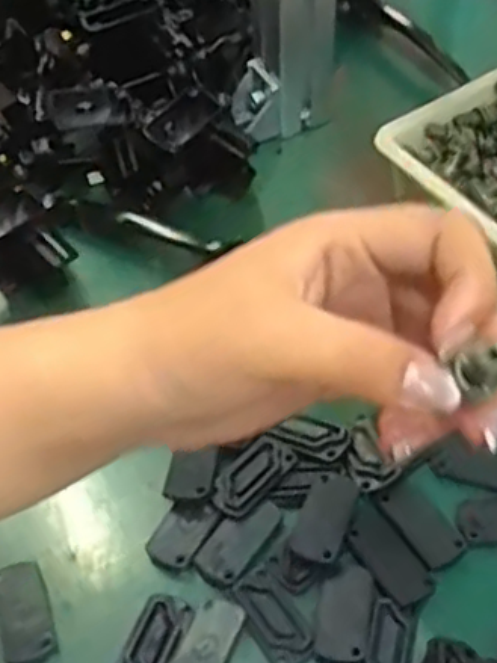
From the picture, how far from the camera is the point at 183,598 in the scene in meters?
0.40

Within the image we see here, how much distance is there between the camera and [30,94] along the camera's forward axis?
578 mm

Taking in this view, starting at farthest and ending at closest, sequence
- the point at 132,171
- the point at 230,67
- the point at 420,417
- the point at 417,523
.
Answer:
the point at 230,67
the point at 132,171
the point at 417,523
the point at 420,417

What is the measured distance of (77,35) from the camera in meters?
0.59

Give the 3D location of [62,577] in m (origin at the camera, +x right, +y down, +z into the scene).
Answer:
(-0.088, 0.117, 0.410)

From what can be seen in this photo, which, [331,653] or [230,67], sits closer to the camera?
[331,653]

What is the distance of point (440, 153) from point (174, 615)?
293 mm

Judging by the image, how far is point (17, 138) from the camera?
564 millimetres

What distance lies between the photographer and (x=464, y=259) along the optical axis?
0.25 m

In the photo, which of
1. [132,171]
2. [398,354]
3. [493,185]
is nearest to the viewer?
[398,354]

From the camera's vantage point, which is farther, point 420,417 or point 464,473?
point 464,473

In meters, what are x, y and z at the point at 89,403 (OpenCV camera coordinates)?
(-0.050, 0.023, 0.276)

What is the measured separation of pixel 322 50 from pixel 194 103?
121 mm

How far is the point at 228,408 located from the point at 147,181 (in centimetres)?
30.6

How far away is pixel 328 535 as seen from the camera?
40.4 centimetres

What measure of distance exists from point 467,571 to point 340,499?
0.225 feet

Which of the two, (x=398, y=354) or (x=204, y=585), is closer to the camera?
(x=398, y=354)

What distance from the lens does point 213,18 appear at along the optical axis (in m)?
0.64

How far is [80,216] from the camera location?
0.55m

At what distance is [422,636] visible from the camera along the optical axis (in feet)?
1.26

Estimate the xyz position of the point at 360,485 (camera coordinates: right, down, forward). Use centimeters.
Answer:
(5.5, 7.6, 42.6)

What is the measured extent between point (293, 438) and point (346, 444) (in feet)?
0.09

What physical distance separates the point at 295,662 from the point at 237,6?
448 mm
